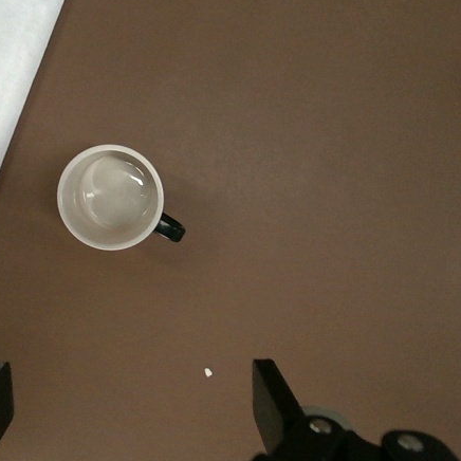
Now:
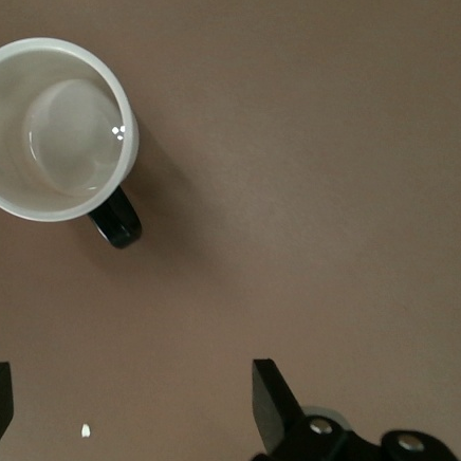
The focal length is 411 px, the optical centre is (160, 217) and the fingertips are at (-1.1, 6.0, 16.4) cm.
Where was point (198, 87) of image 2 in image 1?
[172, 127]
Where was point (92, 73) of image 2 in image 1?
[113, 151]
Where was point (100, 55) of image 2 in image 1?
[111, 139]
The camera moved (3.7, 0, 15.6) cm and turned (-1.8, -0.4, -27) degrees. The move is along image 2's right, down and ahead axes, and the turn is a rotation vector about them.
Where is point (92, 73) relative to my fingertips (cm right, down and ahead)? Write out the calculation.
In image 1: (113, 151)
Lens distortion: small
With the camera's turn undone = (113, 151) rotated by (1.8, 0.4, 27) degrees = (154, 125)
Disparity in x = 154 - 92 = 62 px
Pixels from centre = 154 - 160 = -6 px
Depth = (focal length * move right - pixels from centre * move ahead) / disparity = (411 * 3.7 - (-6) * 15.6) / 62 = (1520.7 - (-93.6)) / 62 = 1614.3 / 62 = 26.0 cm
Right of the camera = (x - centre x) * depth / focal length = (92 - 160) * 26.0 / 411 = -4.3 cm
Down from the camera = (y - centre y) * depth / focal length = (73 - 217) * 26.0 / 411 = -9.1 cm
Offset = (right, down, depth) - fingertips = (-4.3, -9.1, 26.0) - (-1.1, 6.0, 16.4) = (-3.2, -15.1, 9.6) cm
Between the fingers? no
